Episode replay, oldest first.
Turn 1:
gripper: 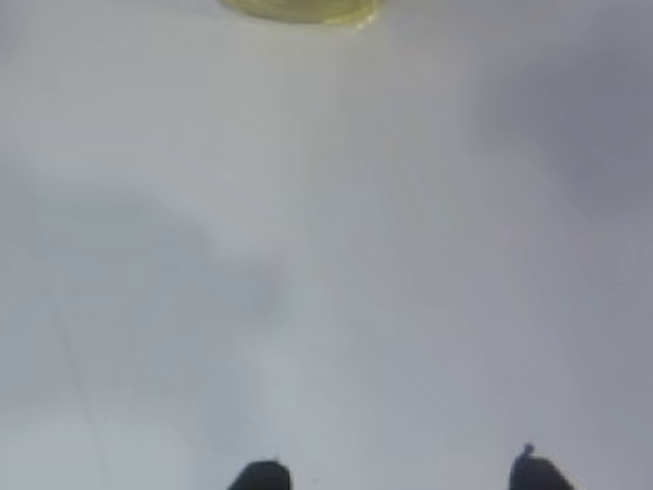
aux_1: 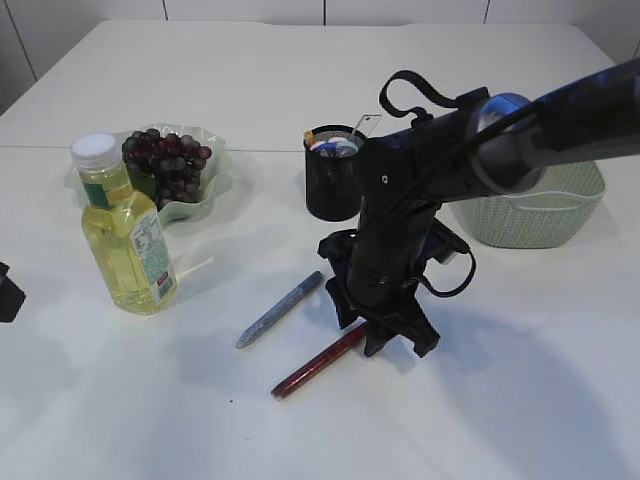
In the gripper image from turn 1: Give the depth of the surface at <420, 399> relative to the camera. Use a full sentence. The z-distance from the camera to the surface at <420, 399> is 11.3 inches.
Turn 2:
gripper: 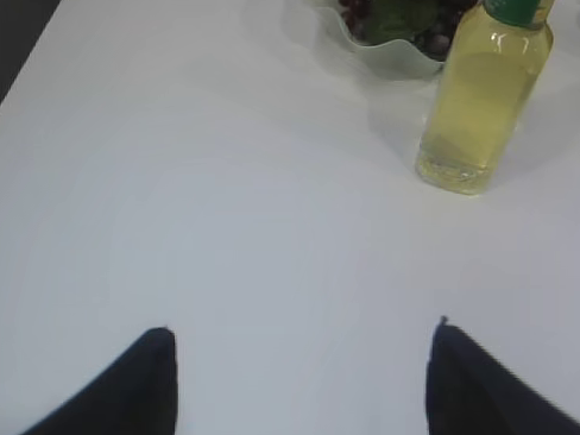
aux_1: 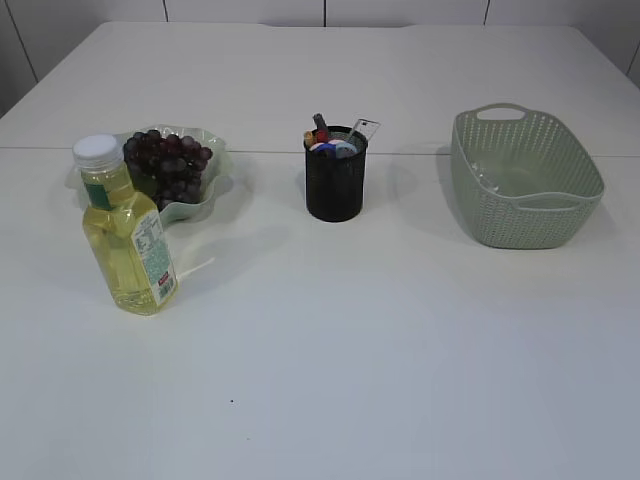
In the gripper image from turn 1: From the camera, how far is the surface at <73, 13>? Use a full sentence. The surface at <73, 13> has a depth from the camera of 11.6 inches.
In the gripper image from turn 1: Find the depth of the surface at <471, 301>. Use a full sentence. The surface at <471, 301> has a depth from the camera of 11.4 inches.
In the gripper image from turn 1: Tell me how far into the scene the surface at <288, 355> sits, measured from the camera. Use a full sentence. Relative to the camera, the surface at <288, 355> sits at a depth of 11.4 inches.
